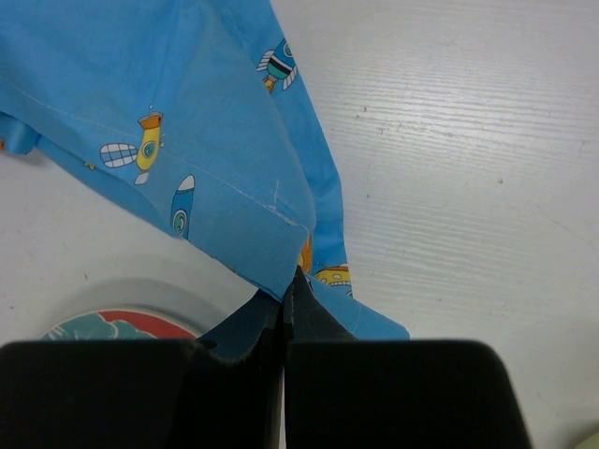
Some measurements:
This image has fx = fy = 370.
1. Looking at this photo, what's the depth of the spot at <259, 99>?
about 0.234 metres
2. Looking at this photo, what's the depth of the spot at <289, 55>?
about 0.245 metres
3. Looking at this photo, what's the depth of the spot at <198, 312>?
about 0.275 metres
